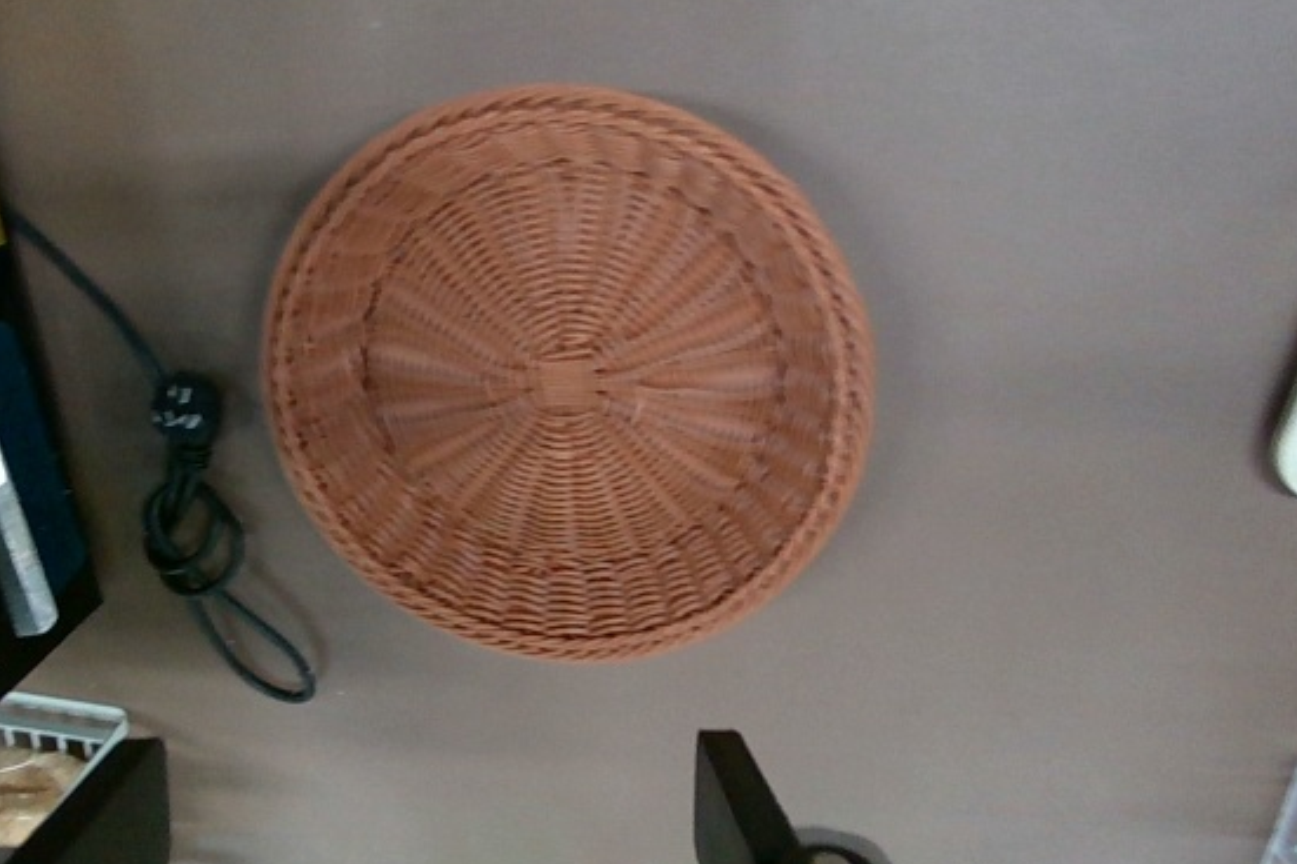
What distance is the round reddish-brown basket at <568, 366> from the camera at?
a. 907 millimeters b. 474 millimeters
b. 474 millimeters

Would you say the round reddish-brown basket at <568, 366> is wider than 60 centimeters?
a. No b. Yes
a. No

